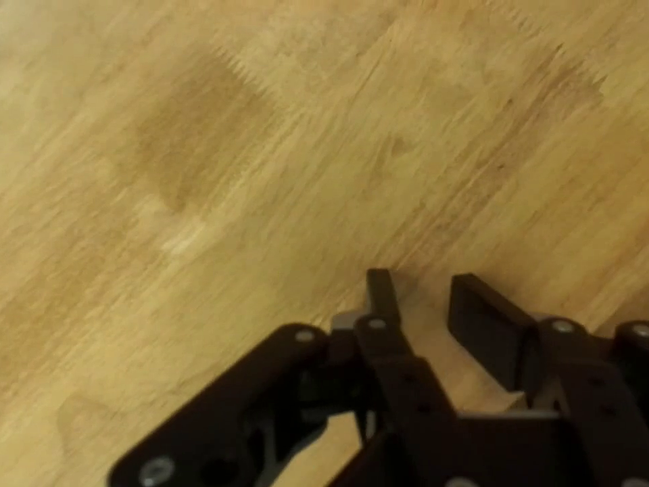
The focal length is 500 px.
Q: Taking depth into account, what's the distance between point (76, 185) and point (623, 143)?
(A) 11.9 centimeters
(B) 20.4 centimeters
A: B
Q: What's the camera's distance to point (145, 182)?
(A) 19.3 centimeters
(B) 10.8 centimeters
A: A
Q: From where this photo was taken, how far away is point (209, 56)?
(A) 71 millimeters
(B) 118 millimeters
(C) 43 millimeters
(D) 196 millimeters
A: D
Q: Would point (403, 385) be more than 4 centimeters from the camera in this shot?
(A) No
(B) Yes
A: B
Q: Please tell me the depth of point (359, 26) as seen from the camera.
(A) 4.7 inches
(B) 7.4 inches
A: B
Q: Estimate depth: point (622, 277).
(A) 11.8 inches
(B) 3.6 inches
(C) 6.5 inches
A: C
